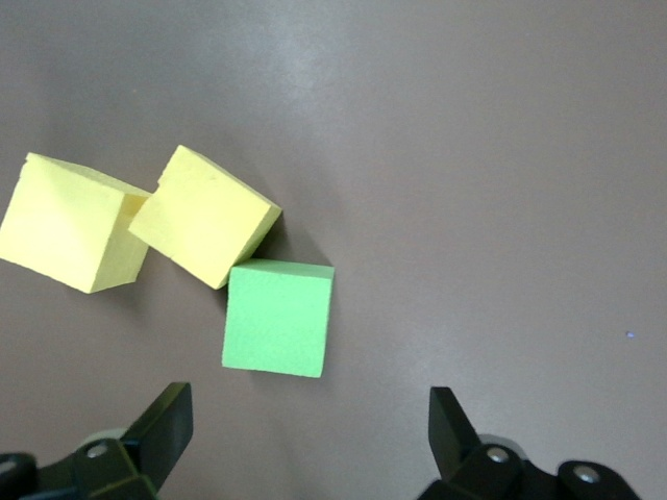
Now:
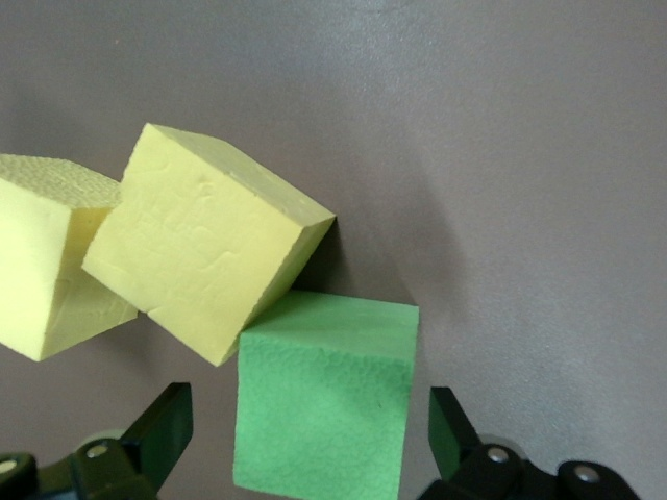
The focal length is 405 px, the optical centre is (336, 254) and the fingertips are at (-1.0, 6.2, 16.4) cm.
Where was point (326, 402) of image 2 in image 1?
[282, 306]
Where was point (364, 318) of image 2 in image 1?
[302, 268]
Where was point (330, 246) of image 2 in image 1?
[278, 229]
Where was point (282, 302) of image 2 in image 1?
[250, 260]
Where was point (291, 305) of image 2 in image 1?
[256, 262]
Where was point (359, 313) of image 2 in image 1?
[298, 266]
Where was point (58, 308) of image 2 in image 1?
[105, 258]
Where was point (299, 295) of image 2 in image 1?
[259, 259]
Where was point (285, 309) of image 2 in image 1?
[253, 262]
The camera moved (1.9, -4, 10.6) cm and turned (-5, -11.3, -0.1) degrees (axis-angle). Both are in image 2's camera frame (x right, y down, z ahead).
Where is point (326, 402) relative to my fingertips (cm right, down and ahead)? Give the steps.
In image 1: (282, 306)
Lens distortion: small
Corrected for the turn = (282, 306) rotated by (5, 11.3, 0.1) degrees = (362, 270)
Disparity in y = 270 - 402 = -132 px
Pixels from centre = 270 - 254 = 16 px
Depth = (focal length * move down - pixels from centre * move ahead) / disparity = (405 * (-4) - 16 * 10.6) / (-132) = (-1620 - 169.6) / (-132) = -1789.6 / (-132) = 13.6 cm
Right of the camera = (x - centre x) * depth / focal length = (326 - 336) * 13.6 / 405 = -0.3 cm
Down from the camera = (y - centre y) * depth / focal length = (402 - 254) * 13.6 / 405 = 5.0 cm
From the fingertips = (right, down, depth) - fingertips = (-0.3, 5.0, 13.6) - (-1.0, 6.2, 16.4) = (0.7, -1.2, -2.8) cm
Between the fingers? maybe
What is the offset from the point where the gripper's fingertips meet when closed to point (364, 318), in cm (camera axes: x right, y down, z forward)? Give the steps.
In image 1: (302, 268)
Lens distortion: small
Corrected for the turn = (302, 268) rotated by (5, 11.3, 0.1) degrees = (382, 233)
Disparity in y = 233 - 318 = -85 px
Pixels from centre = 233 - 254 = -21 px
Depth = (focal length * move down - pixels from centre * move ahead) / disparity = (405 * (-4) - (-21) * 10.6) / (-85) = (-1620 - (-222.6)) / (-85) = -1397.4 / (-85) = 16.4 cm
Right of the camera = (x - centre x) * depth / focal length = (364 - 336) * 16.4 / 405 = 1.1 cm
Down from the camera = (y - centre y) * depth / focal length = (318 - 254) * 16.4 / 405 = 2.6 cm
From the fingertips = (right, down, depth) - fingertips = (1.1, 2.6, 16.4) - (-1.0, 6.2, 16.4) = (2.1, -3.6, 0.0) cm
Between the fingers? no
